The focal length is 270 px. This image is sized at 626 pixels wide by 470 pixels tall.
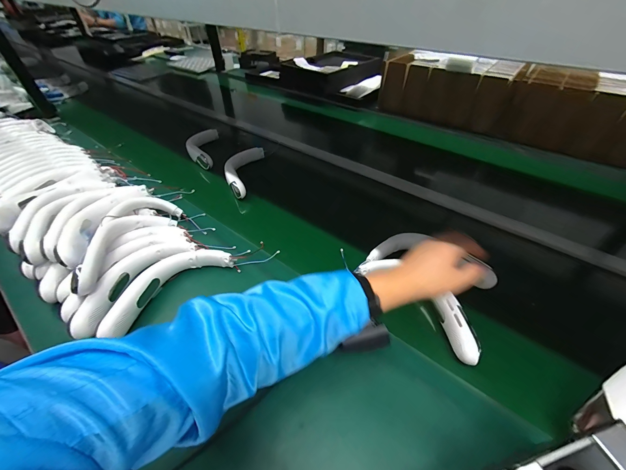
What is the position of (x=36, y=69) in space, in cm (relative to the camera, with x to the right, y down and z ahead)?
(-190.0, -113.2, 186.5)

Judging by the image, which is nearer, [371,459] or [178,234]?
[371,459]

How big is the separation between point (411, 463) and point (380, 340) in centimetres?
14.4

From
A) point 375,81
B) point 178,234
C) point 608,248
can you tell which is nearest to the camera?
point 178,234

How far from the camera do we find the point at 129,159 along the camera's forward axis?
2.894 feet

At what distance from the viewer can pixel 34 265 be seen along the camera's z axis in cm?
50.5

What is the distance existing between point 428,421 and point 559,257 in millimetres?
1052

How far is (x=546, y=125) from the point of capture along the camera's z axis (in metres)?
0.919

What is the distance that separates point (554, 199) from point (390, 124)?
0.706 metres

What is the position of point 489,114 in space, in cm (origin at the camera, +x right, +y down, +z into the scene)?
(66.0, -44.9, 101.6)

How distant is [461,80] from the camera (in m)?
0.963

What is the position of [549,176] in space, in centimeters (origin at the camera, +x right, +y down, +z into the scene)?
(89.8, -22.4, 103.3)

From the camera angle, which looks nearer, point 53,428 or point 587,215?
point 53,428

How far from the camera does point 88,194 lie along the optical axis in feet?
2.026

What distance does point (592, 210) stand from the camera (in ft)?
3.150

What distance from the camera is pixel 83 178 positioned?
660 millimetres

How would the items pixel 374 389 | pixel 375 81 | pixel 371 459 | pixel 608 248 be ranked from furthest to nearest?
pixel 375 81 → pixel 608 248 → pixel 374 389 → pixel 371 459

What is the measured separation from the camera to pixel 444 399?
1.227 feet

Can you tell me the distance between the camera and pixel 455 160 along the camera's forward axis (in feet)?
4.194

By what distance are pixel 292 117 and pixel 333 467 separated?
1.475 m

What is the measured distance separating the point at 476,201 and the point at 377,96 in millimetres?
666

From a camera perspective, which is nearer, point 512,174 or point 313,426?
point 313,426

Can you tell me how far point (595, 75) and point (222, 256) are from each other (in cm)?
129.5
